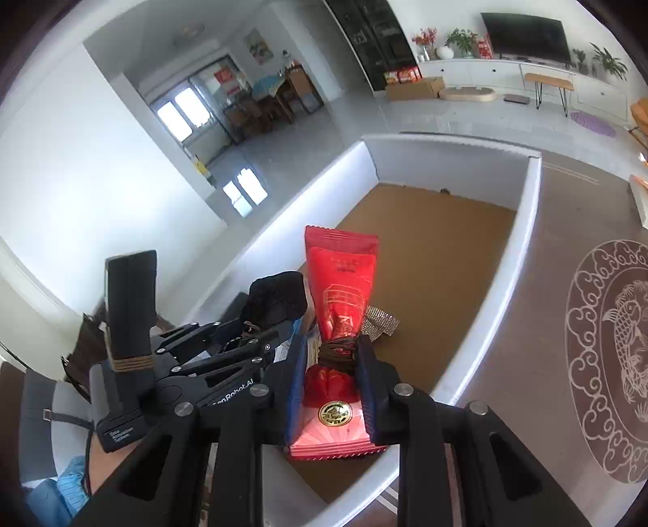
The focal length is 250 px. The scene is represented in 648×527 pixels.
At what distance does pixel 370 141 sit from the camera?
0.405 metres

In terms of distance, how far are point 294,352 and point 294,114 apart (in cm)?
467.7

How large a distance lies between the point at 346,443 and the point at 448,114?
2487mm

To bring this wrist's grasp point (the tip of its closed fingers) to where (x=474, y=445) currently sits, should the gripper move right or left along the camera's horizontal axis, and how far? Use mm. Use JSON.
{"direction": "right", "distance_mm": 39}

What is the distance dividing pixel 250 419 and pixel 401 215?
0.390 meters

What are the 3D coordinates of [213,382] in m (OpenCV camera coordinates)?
(-0.068, 0.062, 0.129)

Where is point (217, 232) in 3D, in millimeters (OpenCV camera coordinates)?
(-1026, -420, 2127)

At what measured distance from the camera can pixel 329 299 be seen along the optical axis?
126mm

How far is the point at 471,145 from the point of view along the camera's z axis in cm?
27.8

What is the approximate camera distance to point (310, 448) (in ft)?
0.260

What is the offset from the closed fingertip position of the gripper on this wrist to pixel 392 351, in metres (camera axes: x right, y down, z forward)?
(0.072, 0.047, 0.143)

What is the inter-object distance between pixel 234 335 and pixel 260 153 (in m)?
3.807

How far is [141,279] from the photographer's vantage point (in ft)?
0.270

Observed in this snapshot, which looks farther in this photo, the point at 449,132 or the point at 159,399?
the point at 449,132

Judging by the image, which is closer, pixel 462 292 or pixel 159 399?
pixel 159 399

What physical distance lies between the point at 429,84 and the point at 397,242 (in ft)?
8.702

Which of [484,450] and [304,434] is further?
[304,434]

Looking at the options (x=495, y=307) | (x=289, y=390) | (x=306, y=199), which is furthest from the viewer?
(x=306, y=199)

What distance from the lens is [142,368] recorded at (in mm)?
86

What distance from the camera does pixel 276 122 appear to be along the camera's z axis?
3835 mm

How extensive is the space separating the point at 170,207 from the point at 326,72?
352.7cm

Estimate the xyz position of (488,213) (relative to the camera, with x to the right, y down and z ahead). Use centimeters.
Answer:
(24.6, -10.0, 31.7)

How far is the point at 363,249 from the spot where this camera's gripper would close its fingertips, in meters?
0.059

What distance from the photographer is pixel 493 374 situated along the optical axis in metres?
0.205

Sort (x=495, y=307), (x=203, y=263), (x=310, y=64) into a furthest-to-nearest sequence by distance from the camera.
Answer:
(x=310, y=64) → (x=203, y=263) → (x=495, y=307)

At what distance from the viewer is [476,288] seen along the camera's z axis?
26.5cm

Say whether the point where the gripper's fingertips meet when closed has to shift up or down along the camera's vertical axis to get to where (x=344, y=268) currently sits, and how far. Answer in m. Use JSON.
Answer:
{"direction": "up", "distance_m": 0.042}
